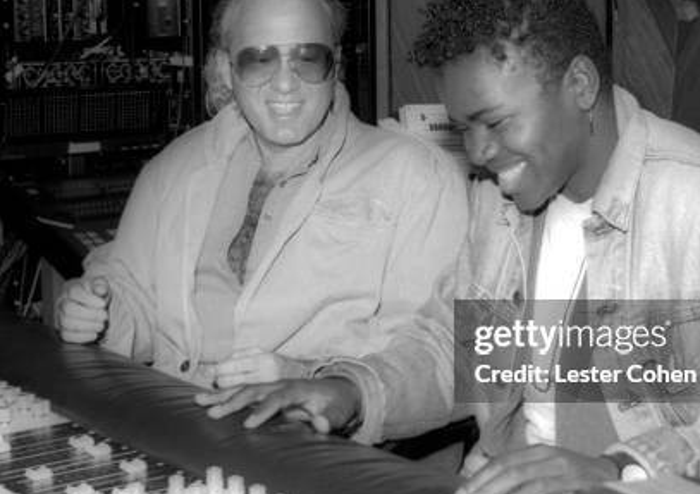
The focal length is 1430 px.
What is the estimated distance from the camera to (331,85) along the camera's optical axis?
2782 millimetres

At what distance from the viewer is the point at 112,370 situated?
95.5 inches

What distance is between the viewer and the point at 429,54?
2158mm

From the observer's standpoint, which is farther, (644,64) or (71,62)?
(644,64)

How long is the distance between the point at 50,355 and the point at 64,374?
0.15m

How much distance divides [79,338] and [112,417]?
552mm

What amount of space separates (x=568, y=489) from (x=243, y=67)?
1276 millimetres

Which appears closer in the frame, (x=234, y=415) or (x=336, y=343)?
(x=234, y=415)

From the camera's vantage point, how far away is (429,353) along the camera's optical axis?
2523mm

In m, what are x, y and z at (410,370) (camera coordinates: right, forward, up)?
(0.10, 2.47, -0.21)

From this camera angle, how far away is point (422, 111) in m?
3.30

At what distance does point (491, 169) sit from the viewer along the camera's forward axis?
2175 millimetres

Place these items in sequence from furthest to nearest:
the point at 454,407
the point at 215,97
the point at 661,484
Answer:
the point at 215,97 > the point at 454,407 > the point at 661,484

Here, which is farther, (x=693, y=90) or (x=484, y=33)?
(x=693, y=90)

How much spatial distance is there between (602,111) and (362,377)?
23.6 inches

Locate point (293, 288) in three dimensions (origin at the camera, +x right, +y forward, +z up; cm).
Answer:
(-11, 275, -8)

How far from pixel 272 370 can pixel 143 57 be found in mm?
2723

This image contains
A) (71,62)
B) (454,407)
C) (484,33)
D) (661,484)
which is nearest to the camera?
(661,484)

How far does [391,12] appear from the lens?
565cm

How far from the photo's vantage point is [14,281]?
15.9 ft

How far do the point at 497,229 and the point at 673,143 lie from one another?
0.37 meters

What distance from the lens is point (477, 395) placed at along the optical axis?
247 centimetres

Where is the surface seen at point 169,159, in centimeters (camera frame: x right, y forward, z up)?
(-38, 302, 19)
